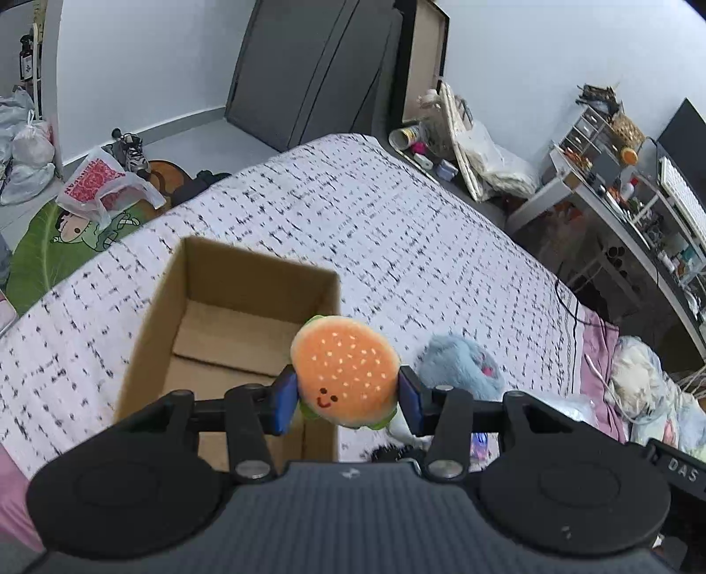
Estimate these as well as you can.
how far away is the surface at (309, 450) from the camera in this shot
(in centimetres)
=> 25.4
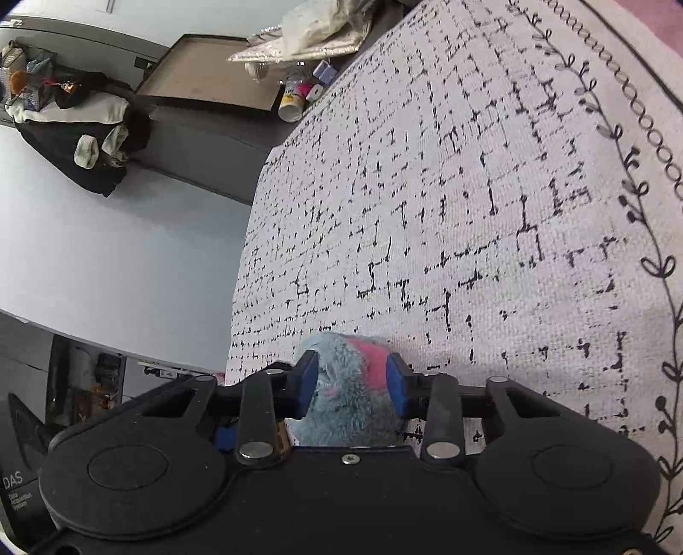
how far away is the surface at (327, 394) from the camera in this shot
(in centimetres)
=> 16.8
